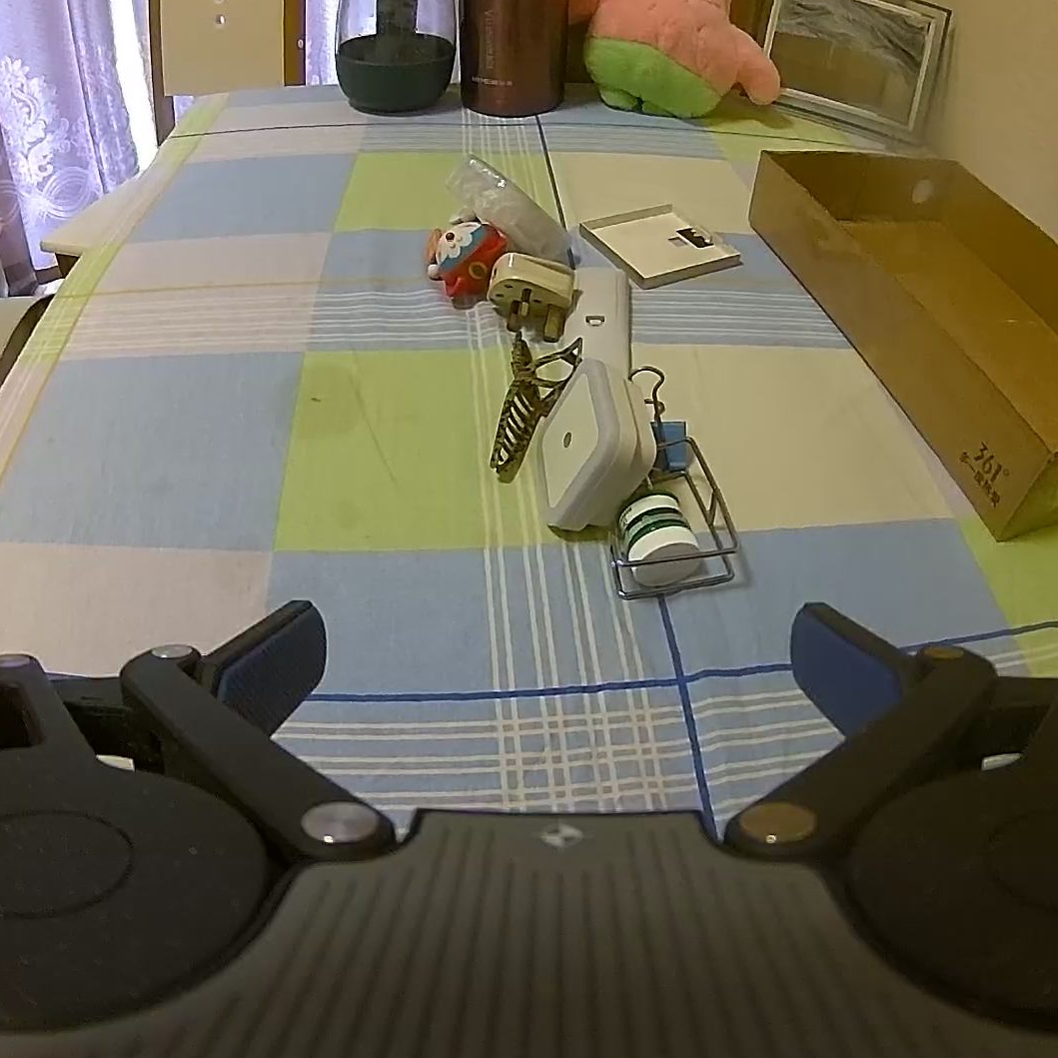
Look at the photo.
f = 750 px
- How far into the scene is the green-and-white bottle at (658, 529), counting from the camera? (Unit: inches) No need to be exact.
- 12 inches.
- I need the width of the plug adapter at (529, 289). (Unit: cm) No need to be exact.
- 5 centimetres, roughly.
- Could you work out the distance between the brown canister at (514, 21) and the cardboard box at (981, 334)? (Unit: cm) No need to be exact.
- It comes to 51 centimetres.
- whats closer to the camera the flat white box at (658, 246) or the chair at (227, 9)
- The closer one is the flat white box.
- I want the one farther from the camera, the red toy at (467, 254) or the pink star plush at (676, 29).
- It's the pink star plush.
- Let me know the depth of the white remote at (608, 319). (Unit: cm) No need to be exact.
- Close to 44 centimetres.
